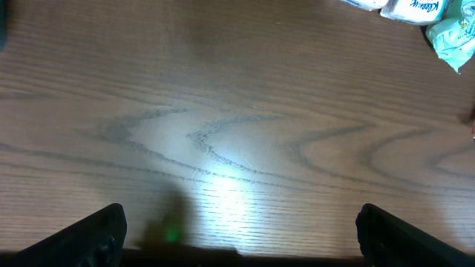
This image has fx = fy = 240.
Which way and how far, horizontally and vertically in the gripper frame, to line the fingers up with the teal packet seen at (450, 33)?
right 21.9 centimetres / up 5.7 centimetres
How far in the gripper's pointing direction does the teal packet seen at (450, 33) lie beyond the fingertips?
~19.6 centimetres
